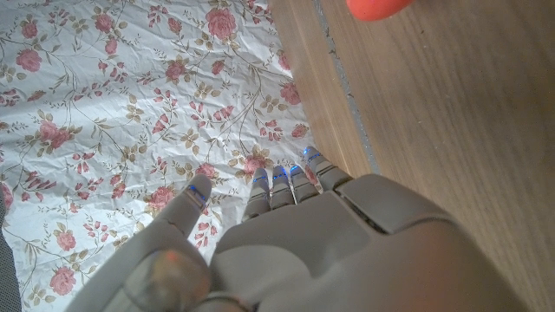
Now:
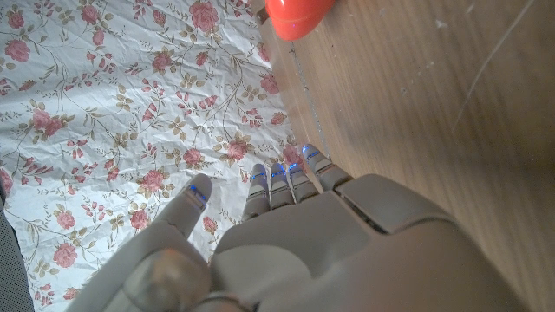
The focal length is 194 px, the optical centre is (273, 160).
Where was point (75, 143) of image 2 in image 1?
[81, 156]
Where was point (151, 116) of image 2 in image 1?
[162, 128]
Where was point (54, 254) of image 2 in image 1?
[51, 279]
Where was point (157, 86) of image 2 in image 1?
[170, 96]
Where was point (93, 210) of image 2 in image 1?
[95, 230]
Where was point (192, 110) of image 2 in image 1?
[206, 121]
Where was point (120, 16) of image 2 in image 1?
[135, 24]
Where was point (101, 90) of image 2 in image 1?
[111, 100]
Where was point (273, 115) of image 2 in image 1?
[294, 127]
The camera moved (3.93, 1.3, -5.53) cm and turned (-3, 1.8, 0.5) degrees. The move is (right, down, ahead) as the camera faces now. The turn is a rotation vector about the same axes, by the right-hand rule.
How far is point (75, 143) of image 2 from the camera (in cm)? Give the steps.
In image 1: (81, 156)
Lens distortion: small
Corrected for the turn = (81, 156) rotated by (3, -1.8, -0.5) degrees = (68, 147)
Shift in x = 68 - 75 = -7 px, too small to triangulate
Depth ~ 54.3 cm
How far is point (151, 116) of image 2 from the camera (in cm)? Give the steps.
In image 1: (162, 128)
Lens distortion: small
Corrected for the turn = (162, 128) rotated by (3, -1.8, -0.5) degrees = (152, 118)
Shift in y = 118 - 116 = 2 px, too small to triangulate
Depth ~ 55.5 cm
